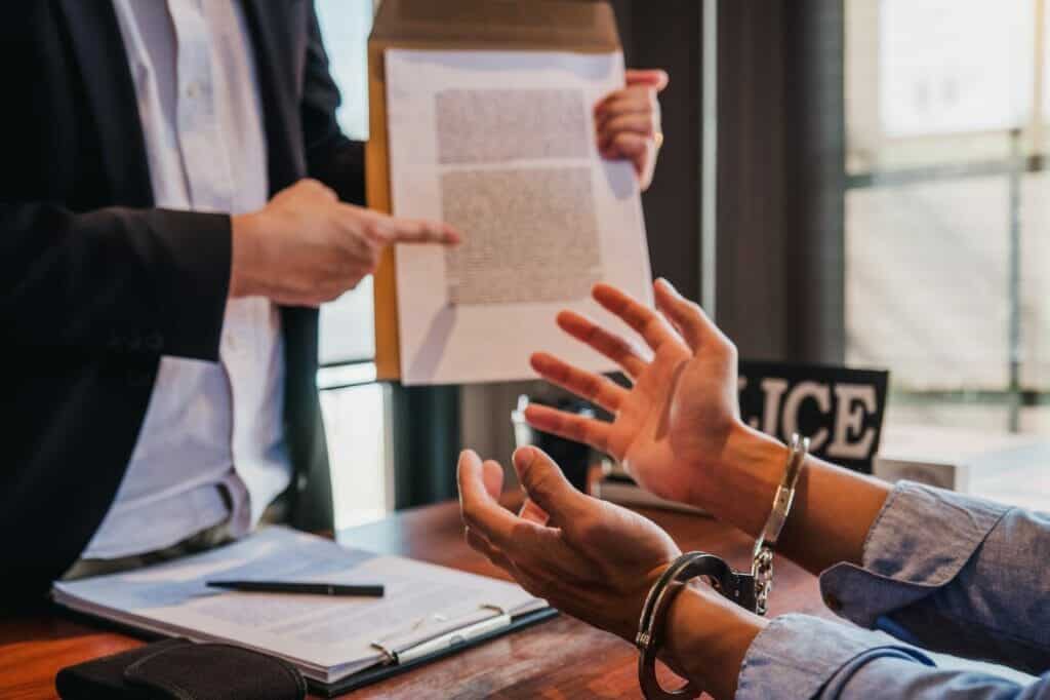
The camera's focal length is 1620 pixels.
the paper on clipboard at (x=508, y=206) width (m): 0.219
viewer distance to the clipboard at (x=425, y=660) (m): 1.091
the document paper at (x=300, y=615)-the paper on clipboard at (x=508, y=206) closer to camera: document paper
approx. length of the black pen at (x=300, y=587) (m): 0.131
distance from the metal clip on clipboard at (x=445, y=638) to the document paper at (x=300, y=615) (m): 0.113
